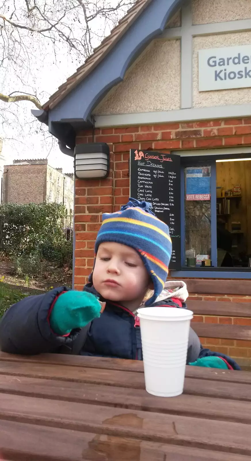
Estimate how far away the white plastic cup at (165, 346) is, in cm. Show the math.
Opposite edges: (165, 307), (164, 397)
Actual size ≈ 23.1 cm
Size in pixels = sqrt((165 - 164)^2 + (397 - 307)^2) = 90 px
Focal length ≈ 330 px
Depth = focal length * actual size / size in pixels = 330 * 23.1 / 90 = 84.7 cm
